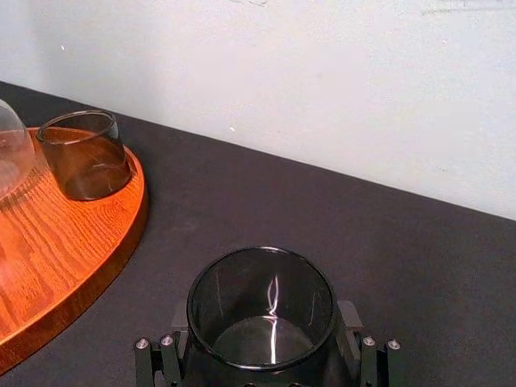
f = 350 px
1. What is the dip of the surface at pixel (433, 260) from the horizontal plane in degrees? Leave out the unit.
0
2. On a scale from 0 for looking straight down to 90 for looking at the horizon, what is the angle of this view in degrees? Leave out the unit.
55
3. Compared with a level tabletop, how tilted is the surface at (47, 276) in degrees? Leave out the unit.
1
